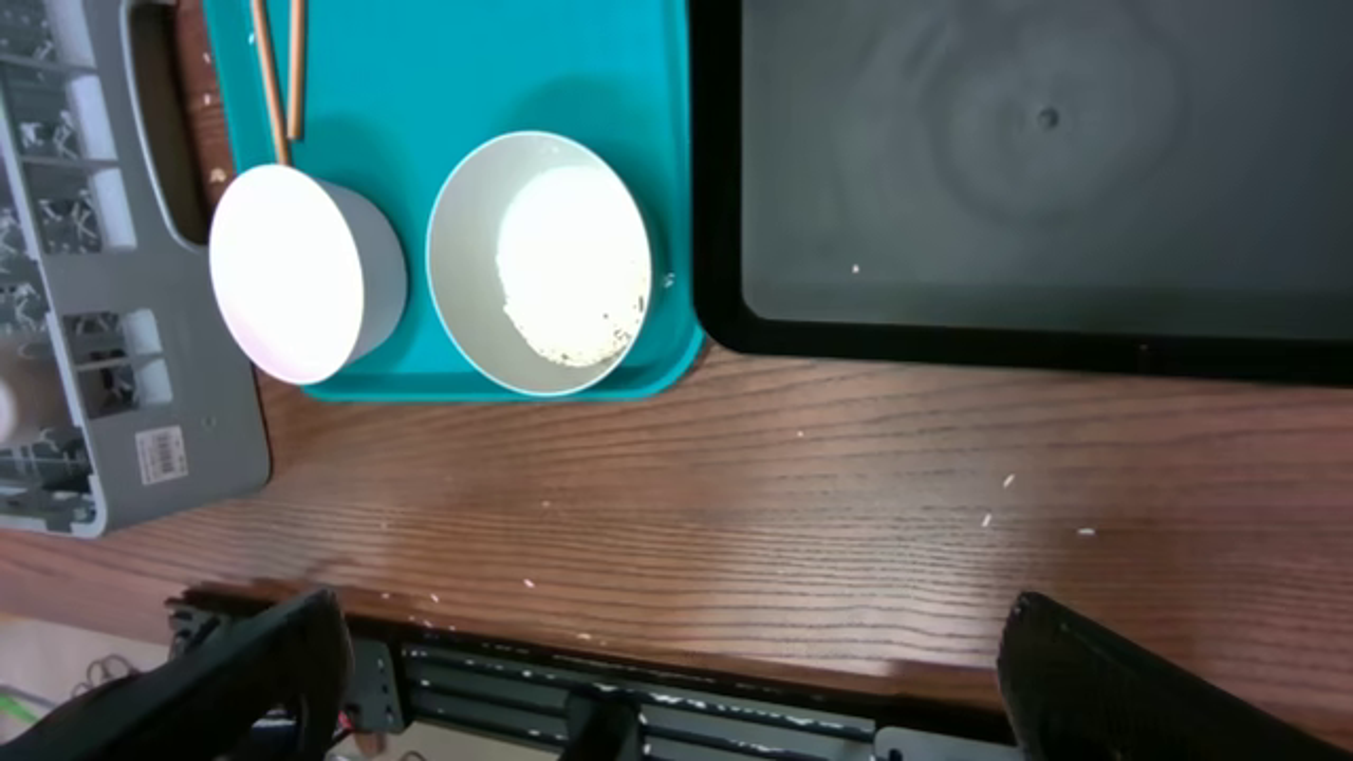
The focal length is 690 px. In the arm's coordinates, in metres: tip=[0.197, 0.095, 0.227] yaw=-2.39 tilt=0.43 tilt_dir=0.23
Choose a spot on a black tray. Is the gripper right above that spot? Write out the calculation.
Black tray: pixel (1015, 191)
Spot straight below the gripper: (862, 355)
Gap right in the image ≈ 0.054 m
Gap up in the image ≈ 0.069 m
Image right, in the arm's axes = (cos(yaw), sin(yaw)) = (cos(-2.39), sin(-2.39)) = (-0.731, -0.683)
Image up, in the arm's axes = (-sin(yaw), cos(yaw)) = (0.683, -0.731)
Move = gap right × image right + gap up × image up = 0.054 × (-0.731, -0.683) + 0.069 × (0.683, -0.731) = (0.008, -0.087) m
Goal = tip + move = (0.197, 0.095) + (0.008, -0.087) = (0.205, 0.008) m
Distance to move = √(0.008² + (-0.087)²) = 0.087 m
Lined up (within 0.02 m)? 0.087 ≥ 0.02, so no
